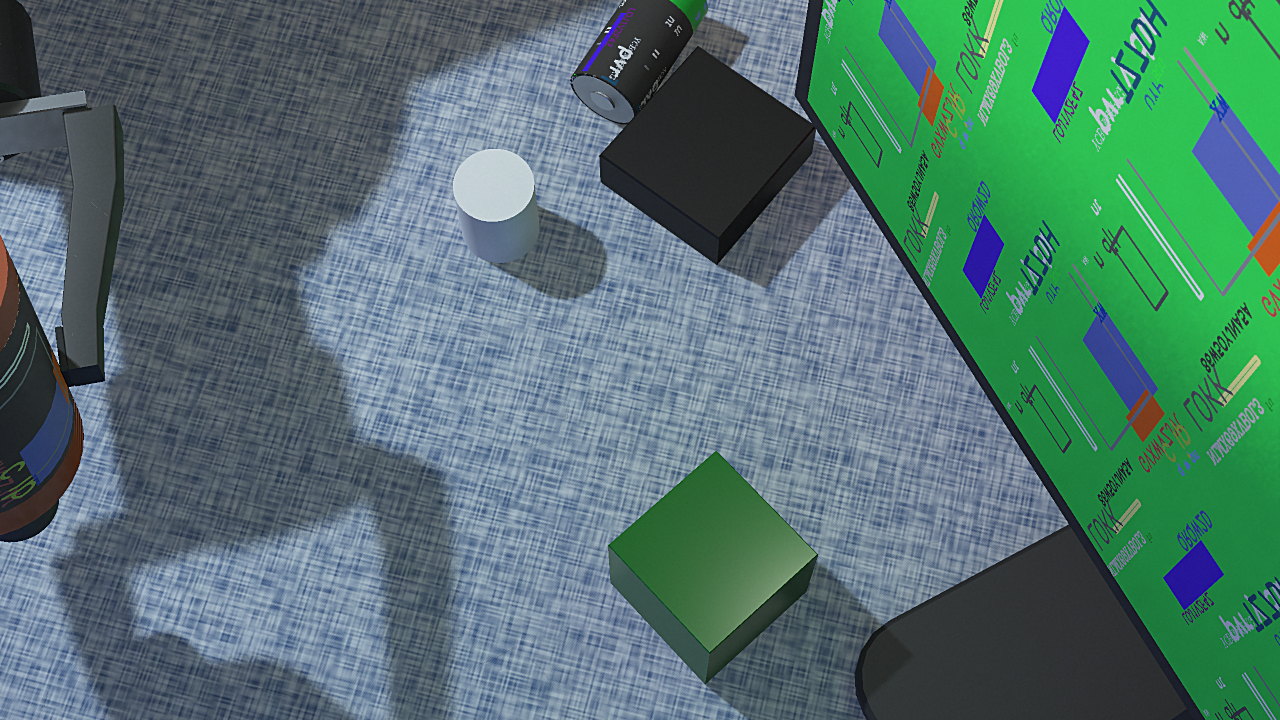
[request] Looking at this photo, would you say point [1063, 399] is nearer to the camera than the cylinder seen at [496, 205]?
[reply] Yes.
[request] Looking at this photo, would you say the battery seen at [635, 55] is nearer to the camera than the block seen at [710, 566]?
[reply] No.
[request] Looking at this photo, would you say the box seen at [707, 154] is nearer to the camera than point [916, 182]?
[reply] No.
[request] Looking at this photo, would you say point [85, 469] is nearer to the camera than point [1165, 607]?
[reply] No.
